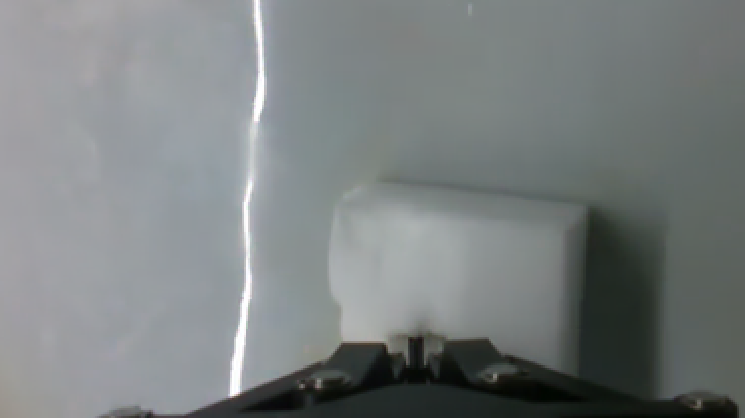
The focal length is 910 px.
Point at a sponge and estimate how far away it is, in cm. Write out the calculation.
Pixel: (457, 263)
Endpoints: (329, 256), (581, 289)
Span in pixels = √((581 - 329)² + (289 - 256)²) = 254 px
Real span ≈ 7.1 cm
Distance = focal length · real span / span in pixels = 910 · 7.1 / 254 = 25.4 cm
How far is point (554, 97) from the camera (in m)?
0.254
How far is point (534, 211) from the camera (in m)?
0.243
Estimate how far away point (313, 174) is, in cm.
28.2
